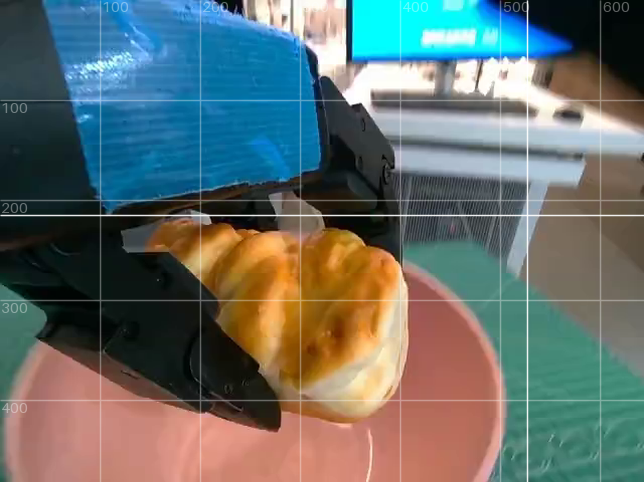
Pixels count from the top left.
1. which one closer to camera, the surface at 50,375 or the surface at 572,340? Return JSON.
{"estimate": "surface at 50,375"}
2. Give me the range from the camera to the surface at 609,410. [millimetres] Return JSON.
{"estimate_mm": 256}
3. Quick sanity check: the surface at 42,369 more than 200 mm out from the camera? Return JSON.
{"estimate": false}
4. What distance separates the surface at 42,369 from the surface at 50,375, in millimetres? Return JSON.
{"estimate_mm": 4}
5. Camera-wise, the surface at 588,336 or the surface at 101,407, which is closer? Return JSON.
{"estimate": "surface at 101,407"}
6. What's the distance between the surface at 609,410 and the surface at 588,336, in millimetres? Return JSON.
{"estimate_mm": 82}
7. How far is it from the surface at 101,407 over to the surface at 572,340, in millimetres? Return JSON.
{"estimate_mm": 336}
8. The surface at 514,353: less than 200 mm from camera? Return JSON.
{"estimate": false}
